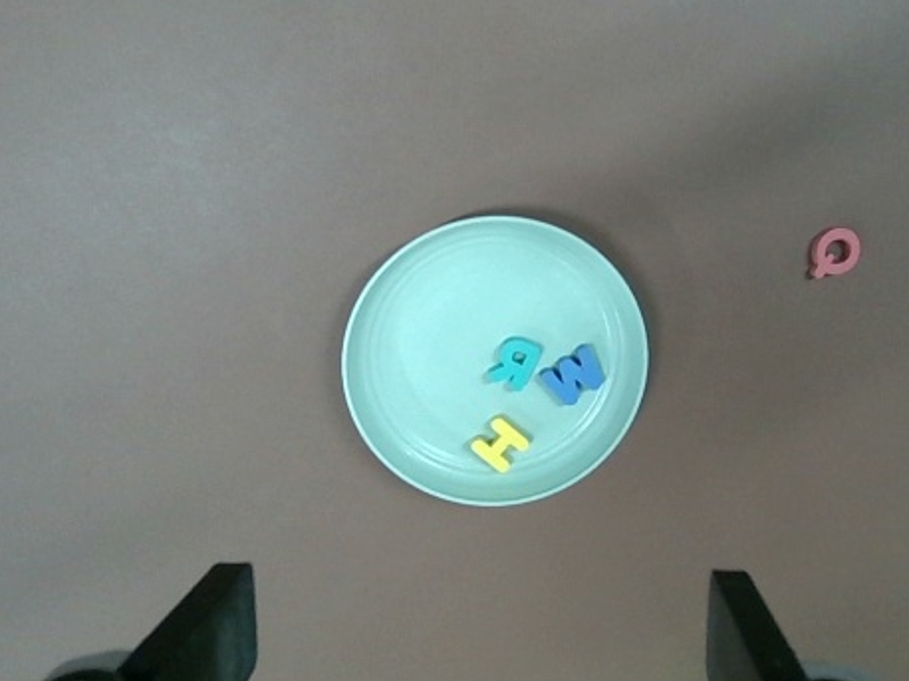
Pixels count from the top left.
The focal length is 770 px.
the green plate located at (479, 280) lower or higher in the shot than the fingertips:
higher
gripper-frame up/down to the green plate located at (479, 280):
up: 56 millimetres
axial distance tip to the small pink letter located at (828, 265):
374 millimetres
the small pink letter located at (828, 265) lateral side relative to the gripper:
right
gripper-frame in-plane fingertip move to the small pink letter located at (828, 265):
right: 215 millimetres; up: 67 millimetres
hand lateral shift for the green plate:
left: 25 millimetres
